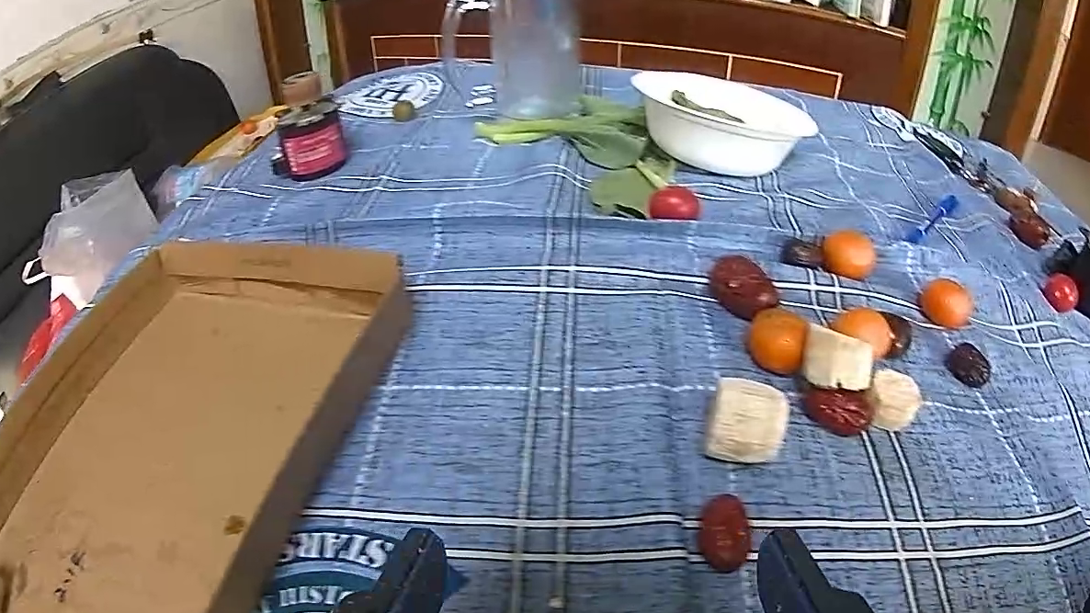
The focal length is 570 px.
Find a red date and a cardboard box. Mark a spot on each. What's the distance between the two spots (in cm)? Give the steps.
Red date: at (725, 546), depth ≈ 19.4 cm
Cardboard box: at (143, 483), depth ≈ 20.0 cm
Gap in the image plane ≈ 26.3 cm
Depth gap = 20.0 - 19.4 = 0.6 cm
Total distance = √(gap in the image plane² + depth gap²) = √(26.3² + 0.6²) = 26.3 cm
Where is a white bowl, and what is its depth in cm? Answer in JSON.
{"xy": [709, 143], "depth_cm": 38.3}
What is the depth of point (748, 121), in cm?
43.9
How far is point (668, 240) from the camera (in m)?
0.329
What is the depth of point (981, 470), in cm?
22.9
